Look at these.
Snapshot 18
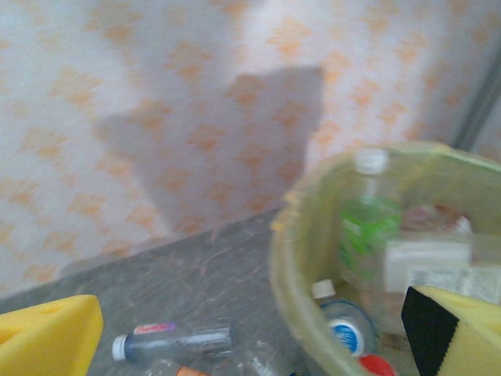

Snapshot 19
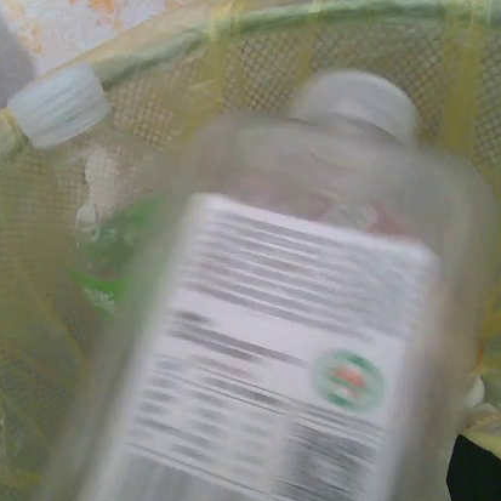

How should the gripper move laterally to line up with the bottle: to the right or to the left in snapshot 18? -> left
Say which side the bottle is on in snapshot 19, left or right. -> right
